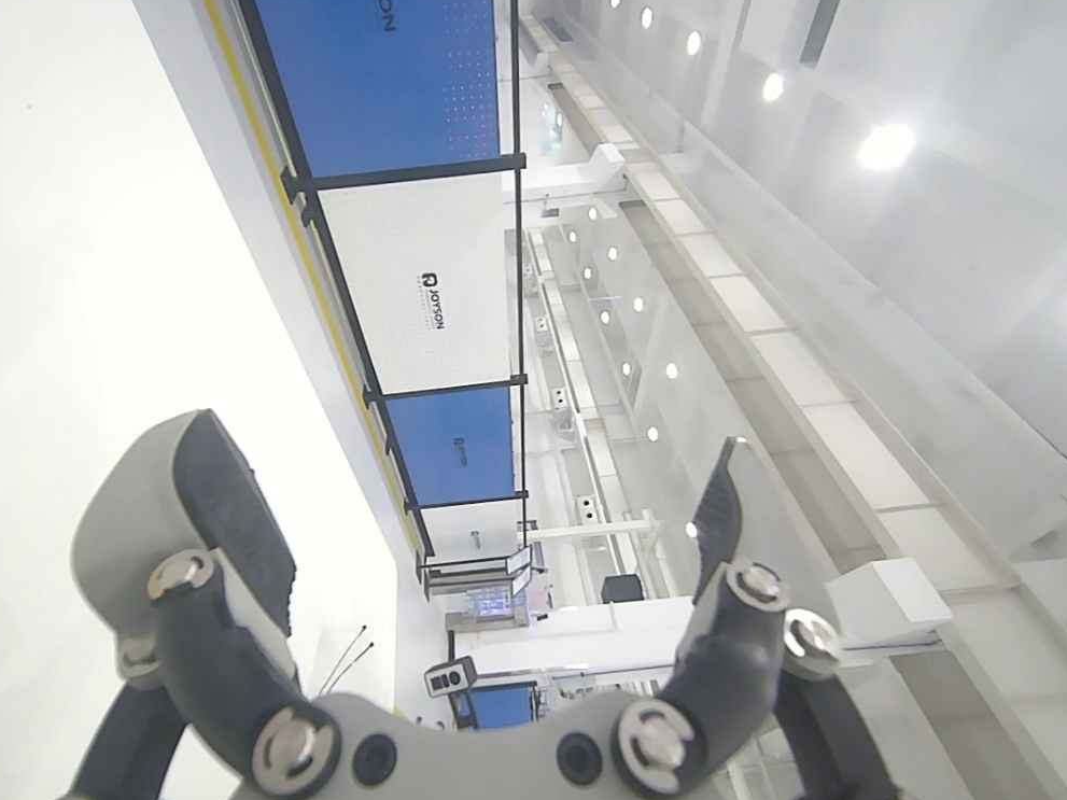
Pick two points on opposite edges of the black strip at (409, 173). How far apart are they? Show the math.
Physical size: about 89.4 cm
Edge pixels: (295, 187), (526, 159)
Size in pixels = sqrt((526 - 295)^2 + (187 - 159)^2) = 233 px
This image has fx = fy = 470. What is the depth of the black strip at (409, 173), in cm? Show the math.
Distance = focal length * physical size / size in pixels = 470 * 89.4 / 233 = 180.3 cm
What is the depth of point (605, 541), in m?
4.889
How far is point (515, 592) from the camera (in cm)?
345.9
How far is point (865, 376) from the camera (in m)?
3.918
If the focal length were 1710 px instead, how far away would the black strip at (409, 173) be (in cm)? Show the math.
Distance = focal length * physical size / size in pixels = 1710 * 89.4 / 233 = 656.1 cm
